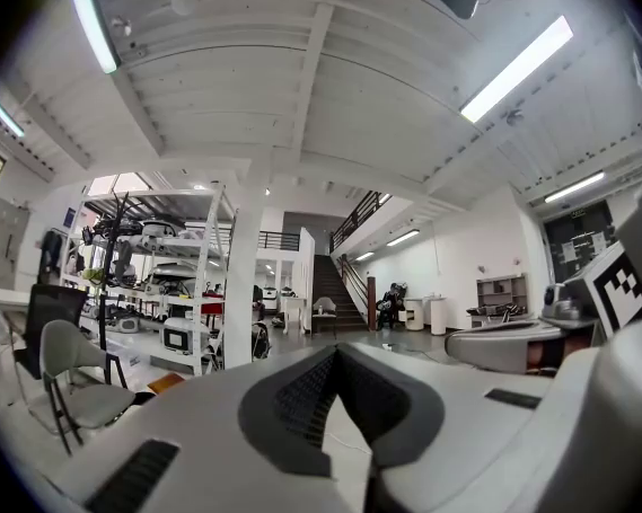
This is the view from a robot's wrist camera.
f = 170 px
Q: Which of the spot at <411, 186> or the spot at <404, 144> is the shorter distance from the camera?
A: the spot at <404, 144>
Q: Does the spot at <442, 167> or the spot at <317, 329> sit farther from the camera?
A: the spot at <317, 329>
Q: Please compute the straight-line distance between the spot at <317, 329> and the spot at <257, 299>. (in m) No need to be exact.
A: roughly 1.5 m
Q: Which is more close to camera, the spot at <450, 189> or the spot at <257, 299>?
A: the spot at <450, 189>
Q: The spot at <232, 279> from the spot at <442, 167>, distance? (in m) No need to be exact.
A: roughly 2.8 m
